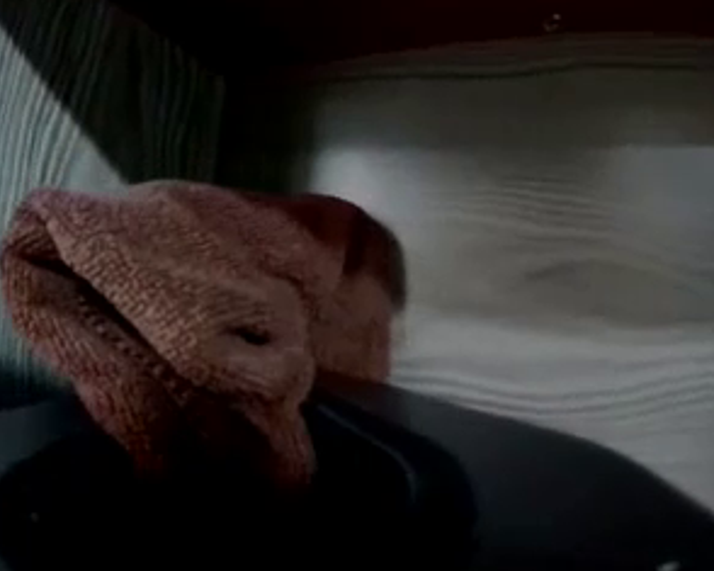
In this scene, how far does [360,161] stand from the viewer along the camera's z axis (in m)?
0.116

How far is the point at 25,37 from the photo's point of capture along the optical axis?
48 mm

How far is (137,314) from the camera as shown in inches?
2.27

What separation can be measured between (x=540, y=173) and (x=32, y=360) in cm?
16.0

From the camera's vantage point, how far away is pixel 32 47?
51mm

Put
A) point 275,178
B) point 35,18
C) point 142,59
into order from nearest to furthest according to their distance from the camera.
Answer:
point 35,18, point 142,59, point 275,178

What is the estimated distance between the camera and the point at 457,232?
11.0 cm

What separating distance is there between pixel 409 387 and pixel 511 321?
0.111 feet

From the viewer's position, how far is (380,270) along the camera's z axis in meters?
0.118

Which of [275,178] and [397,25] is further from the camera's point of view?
[275,178]

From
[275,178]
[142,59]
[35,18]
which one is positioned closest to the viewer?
[35,18]

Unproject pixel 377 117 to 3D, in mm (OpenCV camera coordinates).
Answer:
(9, -53, 113)

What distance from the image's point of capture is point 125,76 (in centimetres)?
7.9

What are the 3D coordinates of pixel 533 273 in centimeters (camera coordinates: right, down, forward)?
(4.9, -0.2, 10.5)

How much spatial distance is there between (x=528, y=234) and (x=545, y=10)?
0.064 metres

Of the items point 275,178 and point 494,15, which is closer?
point 494,15

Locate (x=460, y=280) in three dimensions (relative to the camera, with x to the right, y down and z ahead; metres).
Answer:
(0.029, -0.001, 0.110)

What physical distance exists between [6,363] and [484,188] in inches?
5.36

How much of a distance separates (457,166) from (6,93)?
0.123 meters

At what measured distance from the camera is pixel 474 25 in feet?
0.323

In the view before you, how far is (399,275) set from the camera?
117mm
